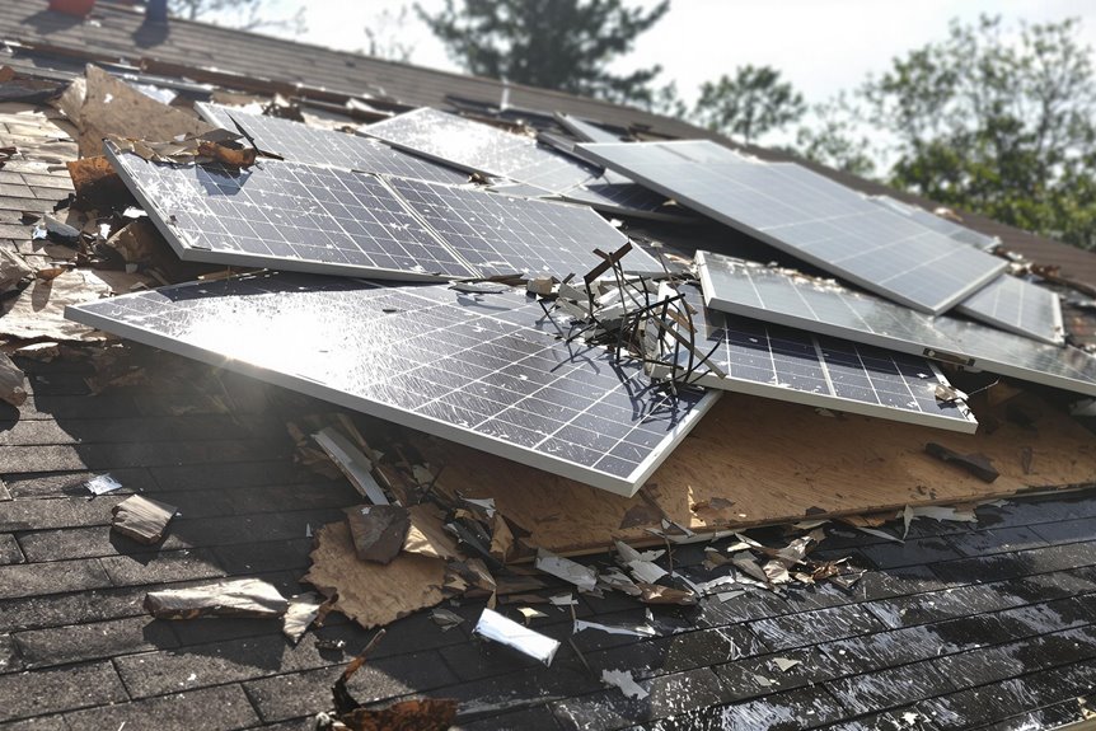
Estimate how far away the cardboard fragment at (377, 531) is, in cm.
509.4
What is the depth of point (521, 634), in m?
4.719
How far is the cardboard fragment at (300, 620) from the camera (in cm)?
450.0
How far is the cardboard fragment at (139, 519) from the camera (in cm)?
468.8
